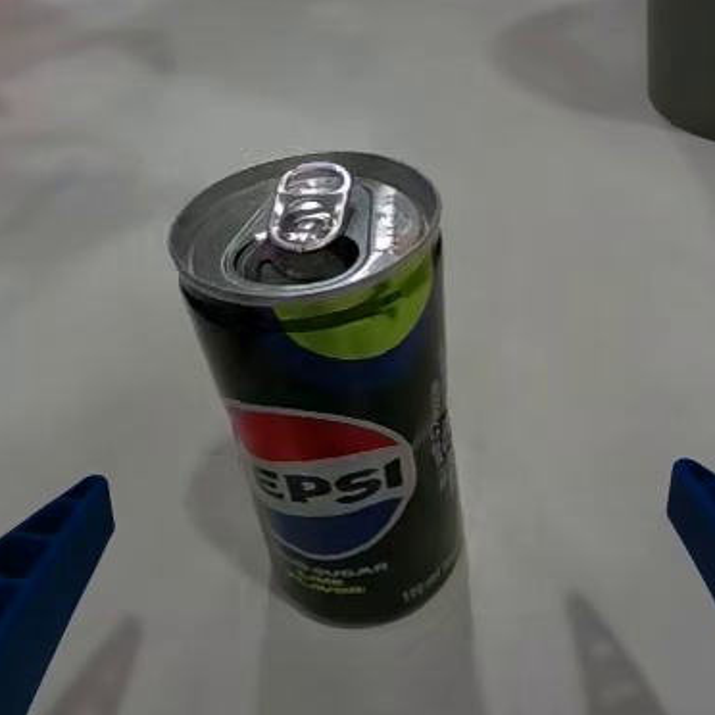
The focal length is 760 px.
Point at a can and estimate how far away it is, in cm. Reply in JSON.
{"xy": [321, 320], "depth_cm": 12.5}
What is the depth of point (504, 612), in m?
0.181
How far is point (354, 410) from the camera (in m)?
0.138
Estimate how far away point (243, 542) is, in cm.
20.3
